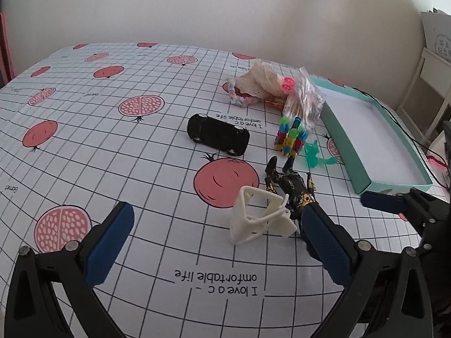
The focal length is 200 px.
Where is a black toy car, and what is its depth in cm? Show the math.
Pixel: (217, 134)
Opposite edges: (187, 124), (247, 144)
Size in pixels = sqrt((247 - 187)^2 + (144 - 124)^2) = 63 px
Actual size ≈ 7.4 cm
Depth = focal length * actual size / size in pixels = 200 * 7.4 / 63 = 23.5 cm
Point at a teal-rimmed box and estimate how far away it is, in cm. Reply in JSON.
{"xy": [362, 180], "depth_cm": 20.8}
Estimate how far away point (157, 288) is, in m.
0.119
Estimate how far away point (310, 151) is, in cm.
25.1
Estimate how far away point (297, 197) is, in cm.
18.0
